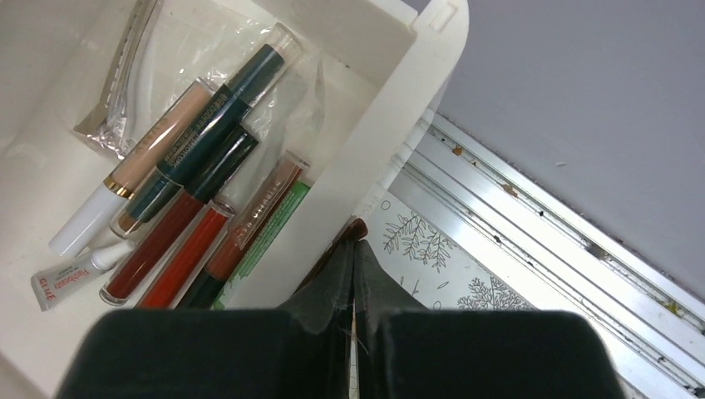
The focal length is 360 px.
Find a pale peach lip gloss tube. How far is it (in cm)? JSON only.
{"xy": [89, 220], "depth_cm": 17.6}
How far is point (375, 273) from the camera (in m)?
0.103
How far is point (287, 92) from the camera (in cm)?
19.6
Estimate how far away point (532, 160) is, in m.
0.238
